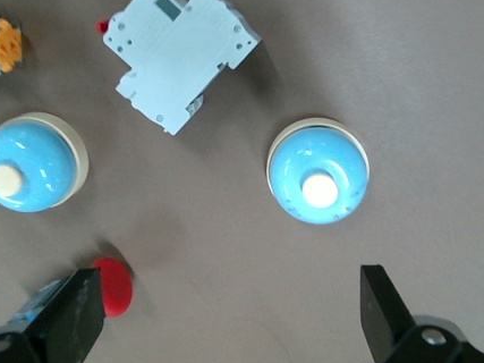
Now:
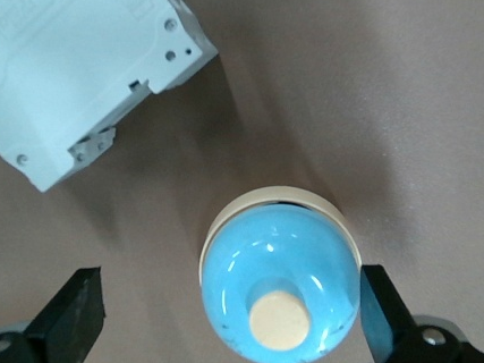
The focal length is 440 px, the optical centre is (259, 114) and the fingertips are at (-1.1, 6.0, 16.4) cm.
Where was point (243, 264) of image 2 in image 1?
[294, 164]
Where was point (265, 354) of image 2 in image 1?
[314, 211]
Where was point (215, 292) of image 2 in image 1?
[279, 183]
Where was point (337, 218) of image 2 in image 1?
[348, 132]
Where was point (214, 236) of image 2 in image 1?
[274, 152]
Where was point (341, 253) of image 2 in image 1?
[353, 152]
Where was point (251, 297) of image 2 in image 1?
[302, 180]
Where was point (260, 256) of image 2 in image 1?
[304, 158]
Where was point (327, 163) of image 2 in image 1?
[338, 100]
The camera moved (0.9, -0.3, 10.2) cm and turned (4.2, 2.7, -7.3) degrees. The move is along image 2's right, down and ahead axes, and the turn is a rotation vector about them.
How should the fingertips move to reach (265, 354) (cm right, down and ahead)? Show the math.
Match in image 1: (314, 211)
Lens distortion: small
With the camera's turn undone = (314, 211) rotated by (-4.2, -2.7, 7.3) degrees = (279, 250)
Shift in y = 250 − 354 = -104 px
Pixels from centre = 250 − 114 = 136 px
Depth = (focal length × move down − pixels from centre × move ahead) ÷ shift = (440 × (-0.3) − 136 × 10.2) ÷ (-104) = (-132 − 1387.2) ÷ (-104) = -1519.2 ÷ (-104) = 14.6 cm
Right of the camera = (x − centre x) × depth ÷ focal length = (265 − 259) × 14.6 ÷ 440 = 0.2 cm
Down from the camera = (y − centre y) × depth ÷ focal length = (354 − 114) × 14.6 ÷ 440 = 8.0 cm
Offset = (right, down, depth) − fingertips = (0.2, 8.0, 14.6) − (-1.1, 6.0, 16.4) = (1.3, 2.0, -1.8) cm
Between the fingers? no
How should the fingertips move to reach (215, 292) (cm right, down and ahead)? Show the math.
Match in image 1: (279, 183)
Lens distortion: small
With the camera's turn undone = (279, 183) rotated by (-4.2, -2.7, 7.3) degrees = (247, 217)
Shift in y = 217 − 292 = -75 px
Pixels from centre = 217 − 114 = 103 px
Depth = (focal length × move down − pixels from centre × move ahead) ÷ shift = (440 × (-0.3) − 103 × 10.2) ÷ (-75) = (-132 − 1050.6) ÷ (-75) = -1182.6 ÷ (-75) = 15.8 cm
Right of the camera = (x − centre x) × depth ÷ focal length = (215 − 259) × 15.8 ÷ 440 = -1.6 cm
Down from the camera = (y − centre y) × depth ÷ focal length = (292 − 114) × 15.8 ÷ 440 = 6.4 cm
Offset = (right, down, depth) − fingertips = (-1.6, 6.4, 15.8) − (-1.1, 6.0, 16.4) = (-0.5, 0.4, -0.6) cm
Between the fingers? yes
